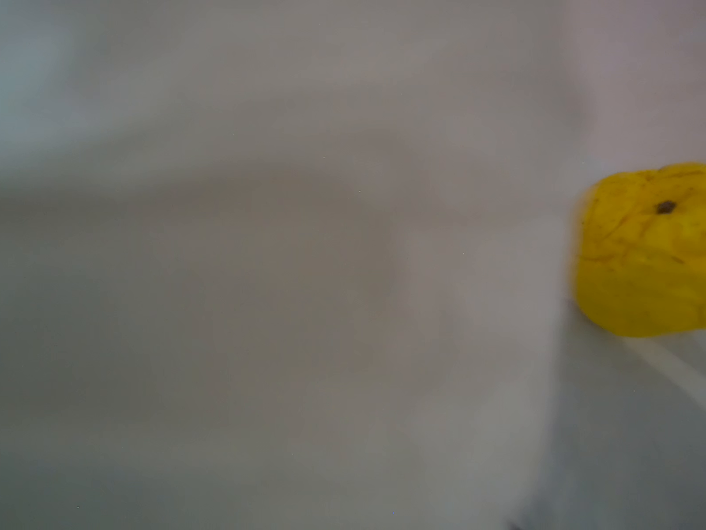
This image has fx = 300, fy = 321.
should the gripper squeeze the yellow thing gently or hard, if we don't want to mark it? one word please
gently

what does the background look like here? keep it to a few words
plain, blurry, pale grey

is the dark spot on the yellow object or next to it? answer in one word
on

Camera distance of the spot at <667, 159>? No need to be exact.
Roughly 8 inches.

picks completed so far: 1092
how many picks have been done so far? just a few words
1092 picks

